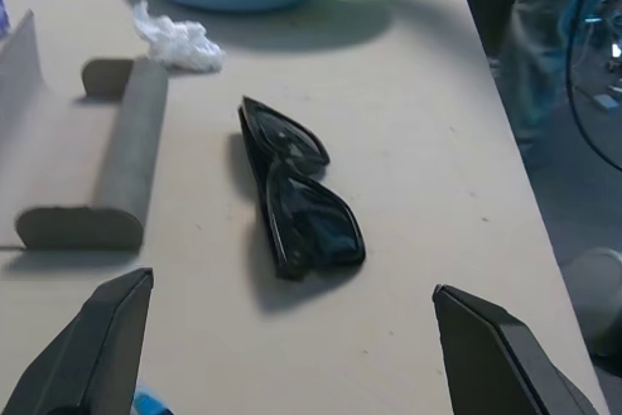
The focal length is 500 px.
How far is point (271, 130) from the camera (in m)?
0.31
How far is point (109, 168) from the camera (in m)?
0.26
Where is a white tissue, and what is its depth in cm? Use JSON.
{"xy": [178, 44], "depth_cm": 37.9}
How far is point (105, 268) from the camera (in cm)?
24.6
